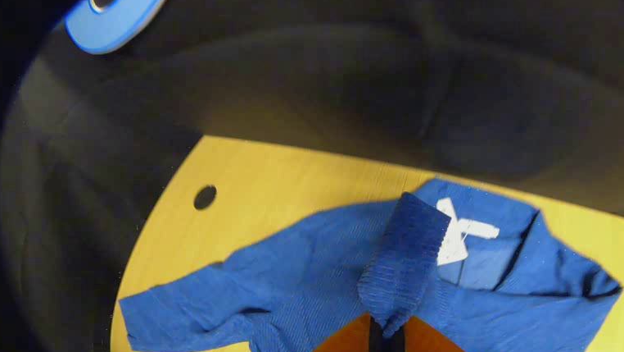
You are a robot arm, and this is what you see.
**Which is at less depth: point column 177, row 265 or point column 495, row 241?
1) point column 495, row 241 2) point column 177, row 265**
1

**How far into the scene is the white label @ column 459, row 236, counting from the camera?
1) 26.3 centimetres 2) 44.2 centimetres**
1

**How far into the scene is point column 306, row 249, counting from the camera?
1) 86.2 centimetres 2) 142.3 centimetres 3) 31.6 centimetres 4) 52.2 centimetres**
3

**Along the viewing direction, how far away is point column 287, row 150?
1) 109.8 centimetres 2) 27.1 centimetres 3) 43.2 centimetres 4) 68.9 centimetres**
3

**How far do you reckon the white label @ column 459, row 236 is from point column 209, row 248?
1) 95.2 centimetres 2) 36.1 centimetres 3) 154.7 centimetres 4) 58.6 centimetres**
2

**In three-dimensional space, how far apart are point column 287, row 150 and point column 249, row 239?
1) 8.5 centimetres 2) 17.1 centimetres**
2

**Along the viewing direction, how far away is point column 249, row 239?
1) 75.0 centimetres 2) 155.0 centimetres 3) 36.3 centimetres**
3

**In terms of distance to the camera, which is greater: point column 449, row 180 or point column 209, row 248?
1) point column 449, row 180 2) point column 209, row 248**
2

